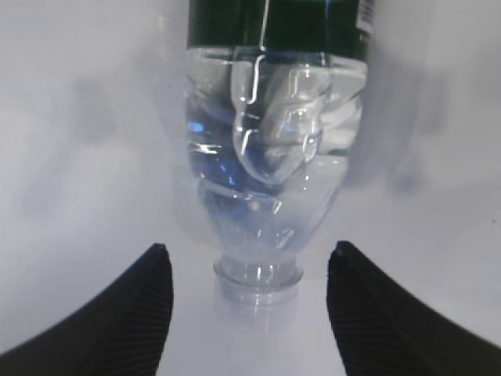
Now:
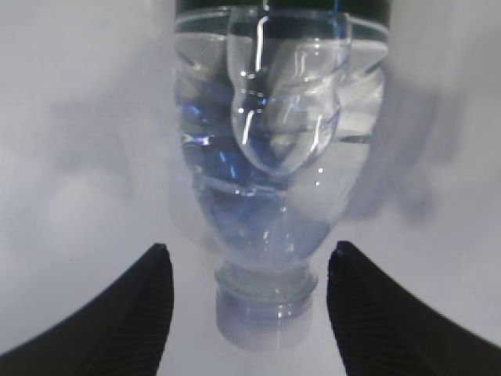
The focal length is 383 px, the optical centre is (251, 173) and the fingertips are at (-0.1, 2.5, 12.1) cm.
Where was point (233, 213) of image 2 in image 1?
[231, 214]
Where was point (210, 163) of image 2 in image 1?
[212, 171]
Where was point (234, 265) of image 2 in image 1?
[231, 259]
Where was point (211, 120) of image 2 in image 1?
[214, 133]
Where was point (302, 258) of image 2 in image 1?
[290, 253]
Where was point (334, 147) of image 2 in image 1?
[319, 159]
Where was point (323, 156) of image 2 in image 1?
[310, 166]
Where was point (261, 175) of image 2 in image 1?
[257, 182]
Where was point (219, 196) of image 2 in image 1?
[219, 199]
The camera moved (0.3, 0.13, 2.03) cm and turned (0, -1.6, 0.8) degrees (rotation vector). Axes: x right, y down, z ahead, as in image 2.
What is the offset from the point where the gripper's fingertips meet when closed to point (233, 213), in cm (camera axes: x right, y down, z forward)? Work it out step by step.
Same point in image 1: (231, 214)
Lens distortion: small
Corrected for the turn = (231, 214) rotated by (0, 1.6, -0.8) degrees = (242, 214)
Disparity in x = 242 - 233 = 9 px, too small to triangulate
Depth: about 10.9 cm
Right of the camera = (x - centre x) * depth / focal length = (233 - 251) * 10.9 / 383 = -0.5 cm
Down from the camera = (y - centre y) * depth / focal length = (213 - 173) * 10.9 / 383 = 1.1 cm
Offset = (right, down, depth) - fingertips = (-0.5, 1.1, 10.9) - (-0.1, 2.5, 12.1) = (-0.4, -1.4, -1.2) cm
Between the fingers? maybe
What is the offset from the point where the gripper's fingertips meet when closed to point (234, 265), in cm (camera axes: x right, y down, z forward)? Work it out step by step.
Same point in image 1: (231, 259)
Lens distortion: small
Corrected for the turn = (231, 259) rotated by (0, 1.6, -0.8) degrees = (243, 259)
Disparity in x = 243 - 234 = 9 px, too small to triangulate
Depth: about 11.7 cm
Right of the camera = (x - centre x) * depth / focal length = (234 - 251) * 11.7 / 383 = -0.5 cm
Down from the camera = (y - centre y) * depth / focal length = (265 - 173) * 11.7 / 383 = 2.8 cm
Offset = (right, down, depth) - fingertips = (-0.5, 2.8, 11.7) - (-0.1, 2.5, 12.1) = (-0.4, 0.3, -0.4) cm
Between the fingers? yes
